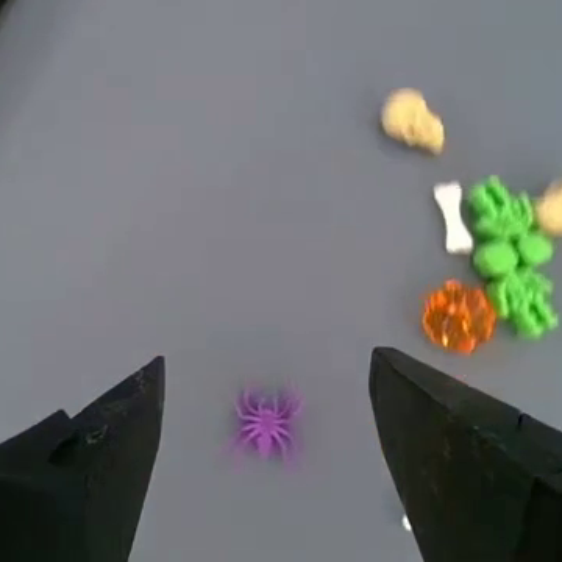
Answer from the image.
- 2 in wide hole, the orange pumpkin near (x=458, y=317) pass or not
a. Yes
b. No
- a.
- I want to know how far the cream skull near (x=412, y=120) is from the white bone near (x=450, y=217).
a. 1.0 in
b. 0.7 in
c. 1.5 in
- c.
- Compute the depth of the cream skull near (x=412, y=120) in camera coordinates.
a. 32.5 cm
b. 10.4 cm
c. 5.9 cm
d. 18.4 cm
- d.
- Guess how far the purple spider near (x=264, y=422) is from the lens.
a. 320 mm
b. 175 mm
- b.
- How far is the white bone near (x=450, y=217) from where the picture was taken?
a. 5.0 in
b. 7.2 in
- b.
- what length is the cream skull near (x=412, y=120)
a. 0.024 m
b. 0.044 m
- a.
